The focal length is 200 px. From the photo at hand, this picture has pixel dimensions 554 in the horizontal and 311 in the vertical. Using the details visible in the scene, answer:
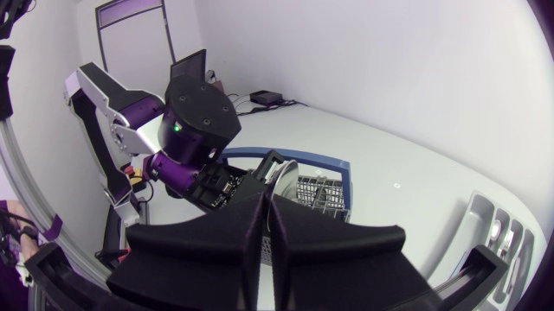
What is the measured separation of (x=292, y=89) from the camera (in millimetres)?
1167

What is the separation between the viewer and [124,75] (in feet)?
6.82

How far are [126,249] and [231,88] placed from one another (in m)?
1.98

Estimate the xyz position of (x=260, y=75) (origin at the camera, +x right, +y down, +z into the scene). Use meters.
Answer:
(-0.069, -0.540, 1.444)

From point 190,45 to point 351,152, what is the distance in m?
2.71

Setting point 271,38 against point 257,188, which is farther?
point 271,38

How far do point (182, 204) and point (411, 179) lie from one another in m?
0.67

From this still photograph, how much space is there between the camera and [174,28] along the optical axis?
2.20 metres

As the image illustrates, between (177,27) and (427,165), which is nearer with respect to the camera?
(427,165)

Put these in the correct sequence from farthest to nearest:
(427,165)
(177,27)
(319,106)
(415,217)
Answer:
(177,27) > (319,106) > (427,165) > (415,217)

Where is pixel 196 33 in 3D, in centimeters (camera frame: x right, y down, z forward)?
(-105.7, -163.4, 237.4)

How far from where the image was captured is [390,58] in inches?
21.88

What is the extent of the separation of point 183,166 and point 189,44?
2.86 metres

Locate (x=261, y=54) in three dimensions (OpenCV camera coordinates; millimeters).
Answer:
(-51, -650, 1298)

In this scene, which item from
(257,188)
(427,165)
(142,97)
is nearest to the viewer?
(257,188)

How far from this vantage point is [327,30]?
0.74m

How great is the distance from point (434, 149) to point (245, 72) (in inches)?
59.66

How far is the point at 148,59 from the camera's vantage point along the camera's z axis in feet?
7.18

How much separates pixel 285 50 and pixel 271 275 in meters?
1.10

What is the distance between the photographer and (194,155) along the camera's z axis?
0.578 ft

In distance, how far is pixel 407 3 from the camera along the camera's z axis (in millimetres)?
388

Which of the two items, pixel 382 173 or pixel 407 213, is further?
pixel 382 173

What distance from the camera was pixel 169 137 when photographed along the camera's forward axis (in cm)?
16.1
